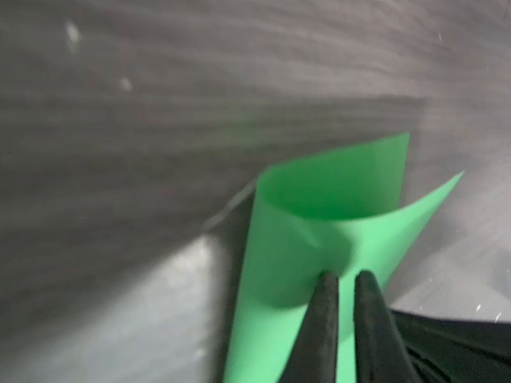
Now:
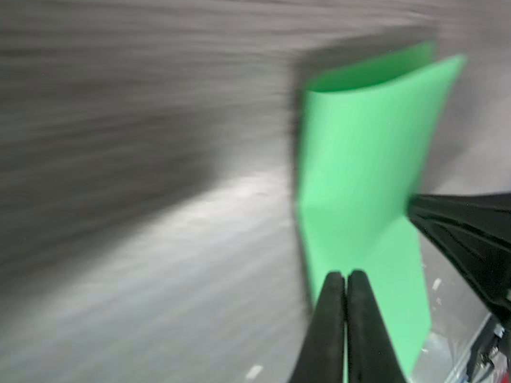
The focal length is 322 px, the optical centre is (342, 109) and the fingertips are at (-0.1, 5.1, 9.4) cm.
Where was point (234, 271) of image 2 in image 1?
out of view
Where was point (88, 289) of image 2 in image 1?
out of view
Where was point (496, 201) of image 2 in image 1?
[466, 331]
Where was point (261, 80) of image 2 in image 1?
[171, 183]
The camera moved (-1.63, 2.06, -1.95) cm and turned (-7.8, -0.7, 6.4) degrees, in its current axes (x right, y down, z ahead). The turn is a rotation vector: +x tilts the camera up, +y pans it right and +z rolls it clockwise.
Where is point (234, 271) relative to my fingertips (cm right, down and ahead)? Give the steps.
Match in image 1: out of view, so can't triangulate
Estimated depth ≈ 11.7 cm
Right of the camera ≈ -4.0 cm
Down from the camera ≈ 5.5 cm
From the fingertips = (right, down, depth) − fingertips = (-4.0, 5.5, 11.7) − (-0.1, 5.1, 9.4) = (-3.9, 0.4, 2.3) cm
If I closed now, would that point be between the fingertips? no
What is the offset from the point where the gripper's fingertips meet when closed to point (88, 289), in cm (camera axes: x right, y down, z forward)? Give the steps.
Match in image 1: out of view, so can't triangulate
Estimated depth ≈ 8.4 cm
Right of the camera ≈ -6.6 cm
Down from the camera ≈ 4.4 cm
From the fingertips = (right, down, depth) − fingertips = (-6.6, 4.4, 8.4) − (-0.1, 5.1, 9.4) = (-6.5, -0.7, -1.0) cm
If I closed now, would that point be between the fingertips? no
